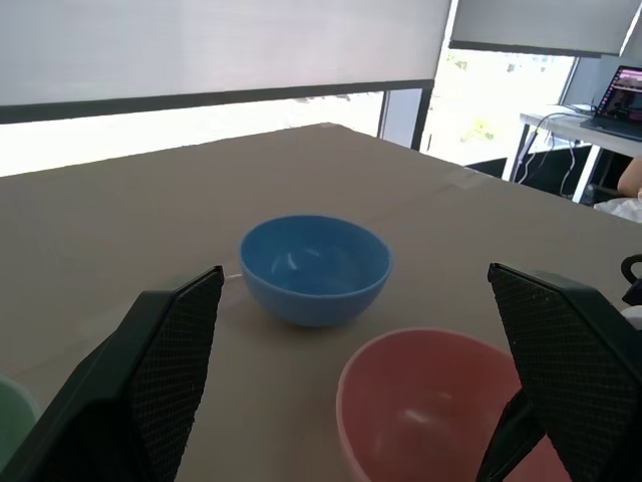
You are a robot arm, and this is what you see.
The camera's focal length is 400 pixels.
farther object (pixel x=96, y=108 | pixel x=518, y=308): Pixel x=96, y=108
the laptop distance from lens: 1.38 m
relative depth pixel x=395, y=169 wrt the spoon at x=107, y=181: No spoon in this image
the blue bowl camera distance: 0.41 m
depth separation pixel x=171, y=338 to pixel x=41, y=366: 0.22 m
